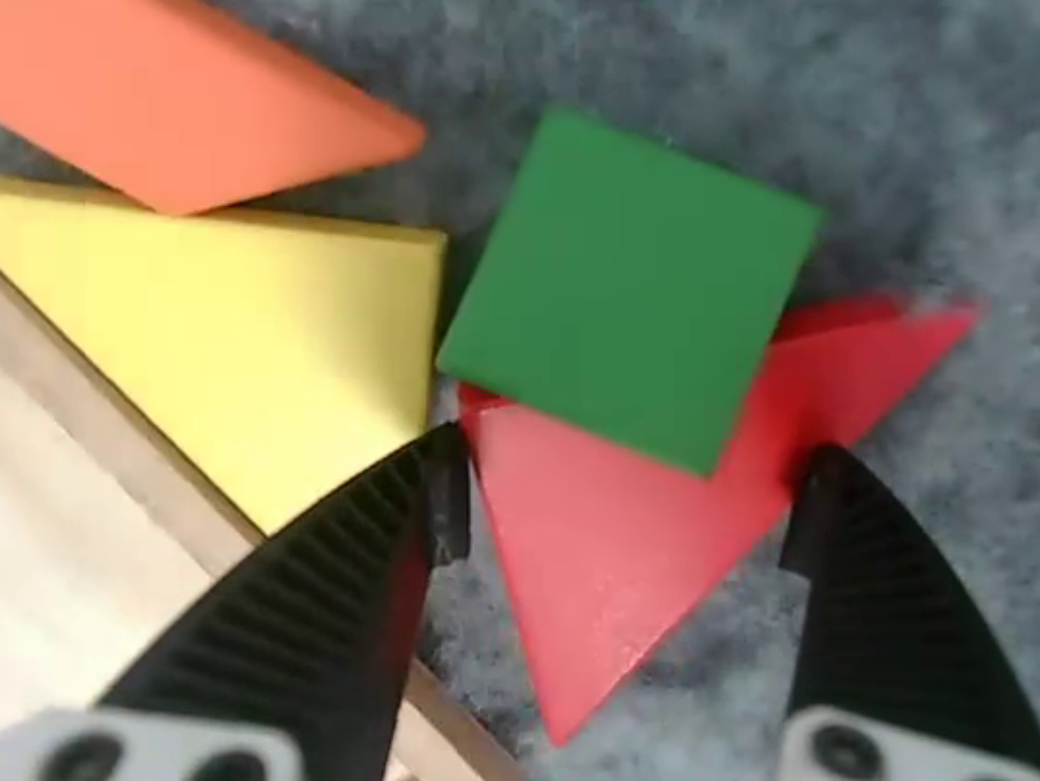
Operator: Would turning the camera to the left make the yellow triangle at (268, 336) drift toward the edge of the frame?
Robot: no
Operator: To centre the yellow triangle at (268, 336) in the photo, should the camera be panned right or left?
Robot: left
Operator: If a scanner read this picture from top to bottom, which of the green square or the red triangle at (616, 539) would get scanned last?
Robot: the red triangle
Operator: Suppose a fan blew on the square wooden tray at (61, 530) from the side that faces the centre of the picture. Which way would it get pushed, left or right?
Robot: left
